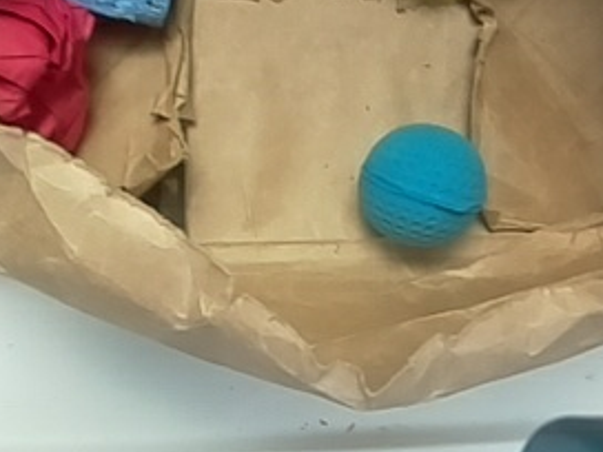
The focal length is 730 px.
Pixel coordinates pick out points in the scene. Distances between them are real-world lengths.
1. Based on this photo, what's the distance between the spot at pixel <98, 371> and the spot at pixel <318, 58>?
13.7 centimetres
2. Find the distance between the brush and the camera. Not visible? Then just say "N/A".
N/A
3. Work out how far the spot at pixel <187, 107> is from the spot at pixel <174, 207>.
3.5 centimetres
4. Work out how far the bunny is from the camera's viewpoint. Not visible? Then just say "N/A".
N/A
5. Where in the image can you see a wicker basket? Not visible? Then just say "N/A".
N/A
